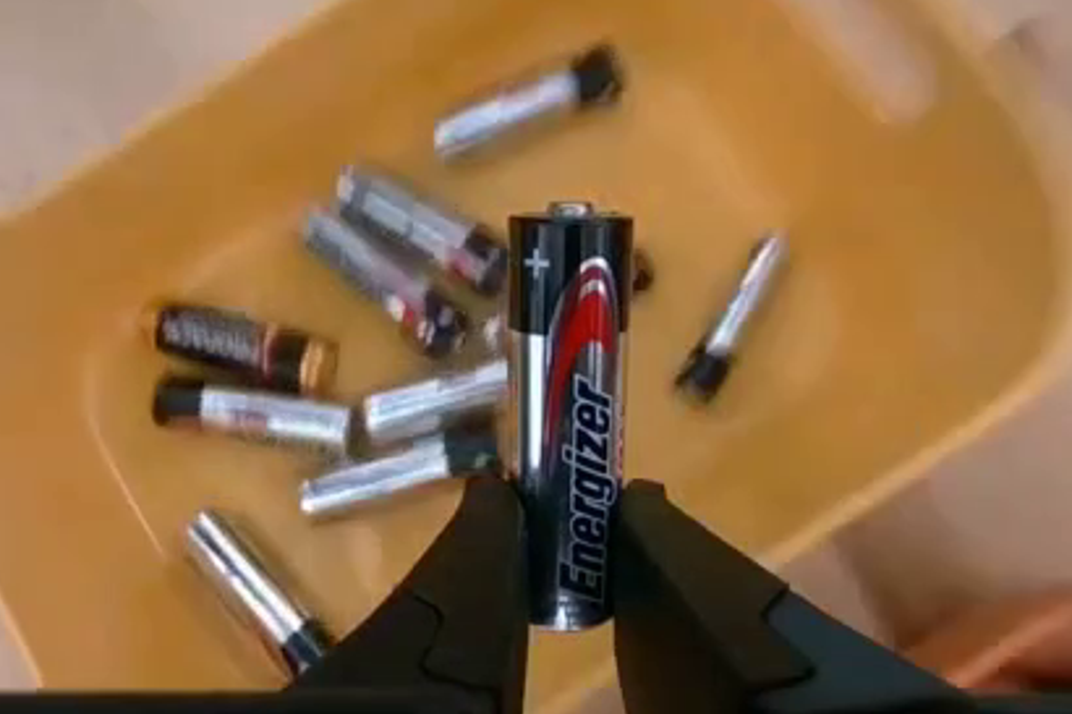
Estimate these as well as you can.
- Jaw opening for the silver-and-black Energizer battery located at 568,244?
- 1.2cm
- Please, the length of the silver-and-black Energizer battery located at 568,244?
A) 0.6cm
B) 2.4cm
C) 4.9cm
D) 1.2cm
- C)
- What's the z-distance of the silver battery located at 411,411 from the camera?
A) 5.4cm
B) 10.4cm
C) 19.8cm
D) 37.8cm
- C)
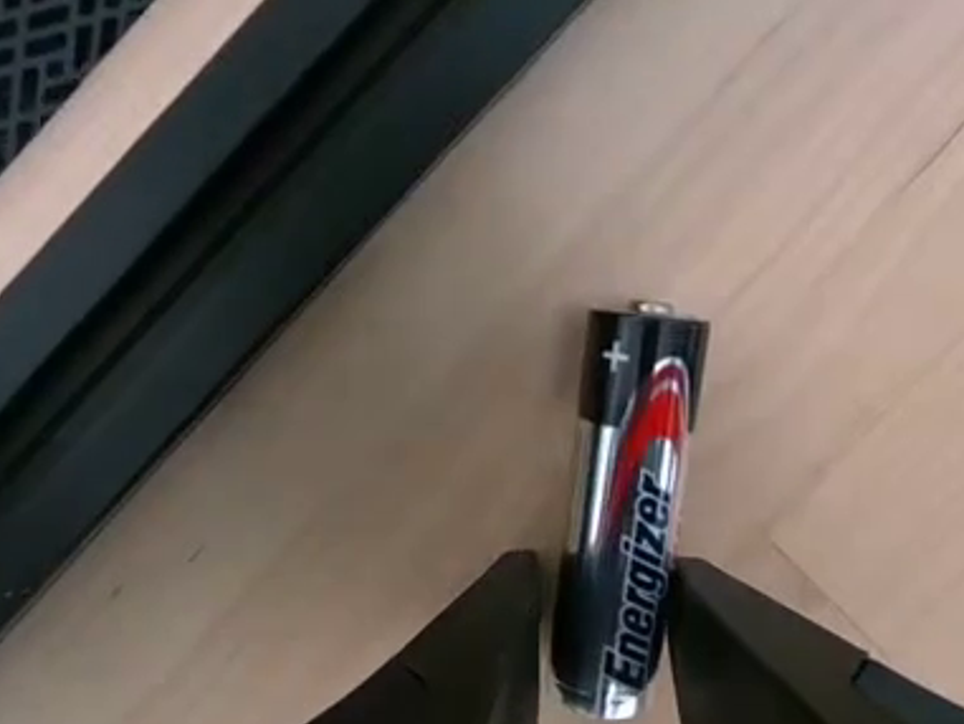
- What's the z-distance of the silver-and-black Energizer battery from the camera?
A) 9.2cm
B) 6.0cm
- A)
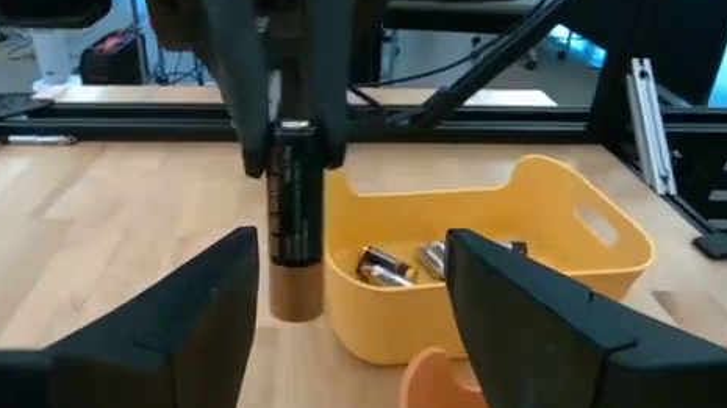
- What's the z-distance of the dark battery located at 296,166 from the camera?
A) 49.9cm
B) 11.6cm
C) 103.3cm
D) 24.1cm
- B)
